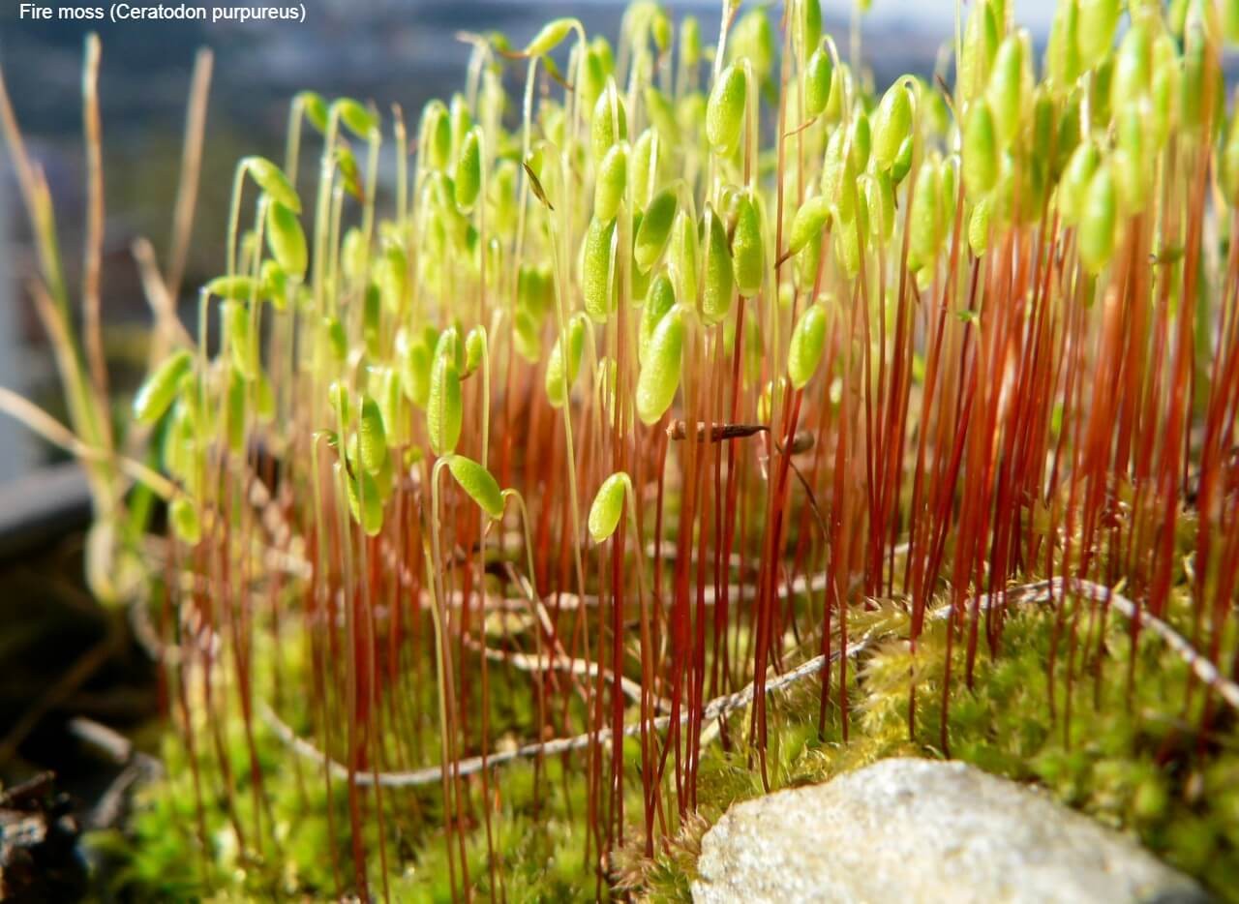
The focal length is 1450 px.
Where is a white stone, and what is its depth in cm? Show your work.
Pixel: (923, 845)
Endpoints: (704, 837), (1206, 896)
Size in the image = √((1206 − 704)² + (896 − 837)²) = 505 px
Physical size ≈ 1.1 cm
Distance = focal length × physical size ÷ size in the image = 1450 × 1.1 ÷ 505 = 3.2 cm
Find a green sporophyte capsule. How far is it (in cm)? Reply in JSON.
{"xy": [443, 397], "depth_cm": 3.5}
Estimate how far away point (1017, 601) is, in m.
0.036
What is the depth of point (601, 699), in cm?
3.7
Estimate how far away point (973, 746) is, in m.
0.034
